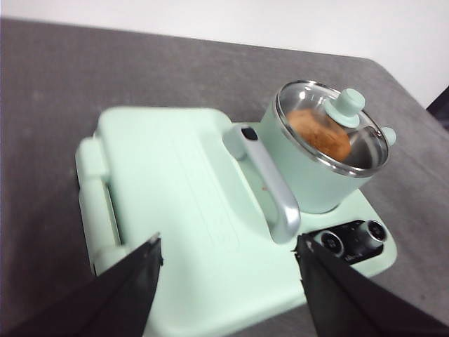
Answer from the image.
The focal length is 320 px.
how far sideways is the orange-brown potato from the tool tip 0.110 m right or so.
How far in the gripper's pointing direction does the orange-brown potato lie beyond the fingertips? Roughly 0.281 m.
